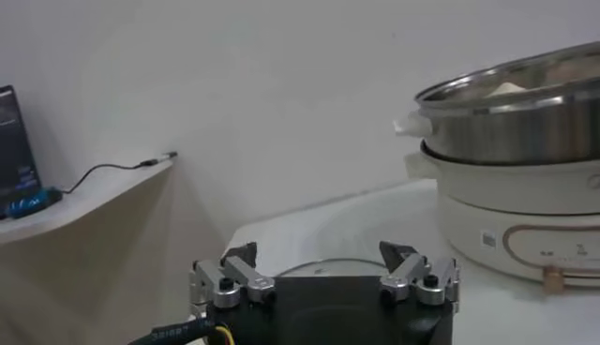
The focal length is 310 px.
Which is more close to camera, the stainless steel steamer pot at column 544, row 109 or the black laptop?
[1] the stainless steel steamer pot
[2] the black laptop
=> 1
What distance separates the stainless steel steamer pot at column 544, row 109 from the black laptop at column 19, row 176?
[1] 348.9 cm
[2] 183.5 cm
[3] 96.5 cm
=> 3
